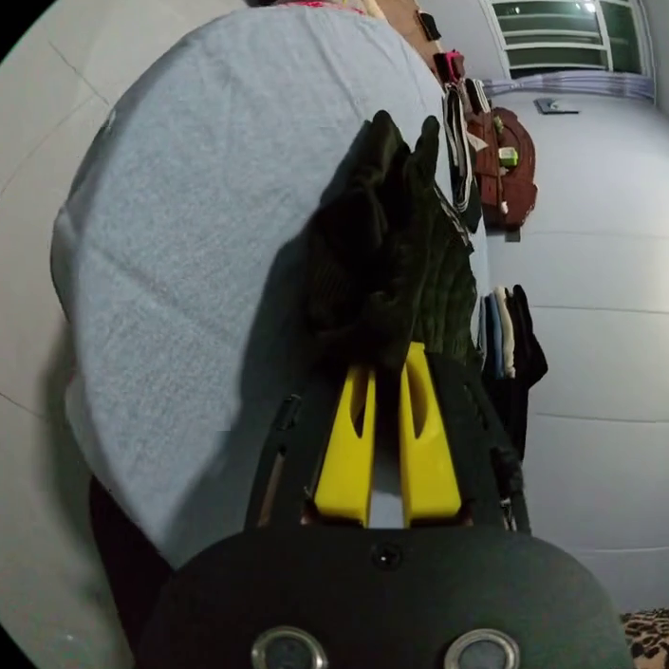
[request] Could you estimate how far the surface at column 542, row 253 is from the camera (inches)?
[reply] It's 52.5 inches away.
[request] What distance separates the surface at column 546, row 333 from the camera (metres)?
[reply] It's 1.155 metres away.
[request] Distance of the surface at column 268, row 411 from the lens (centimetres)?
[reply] Depth: 20.2 centimetres.
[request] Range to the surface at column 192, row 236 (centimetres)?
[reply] It's 15.2 centimetres away.
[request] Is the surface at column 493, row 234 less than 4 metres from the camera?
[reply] yep
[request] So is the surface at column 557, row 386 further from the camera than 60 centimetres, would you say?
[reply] yep
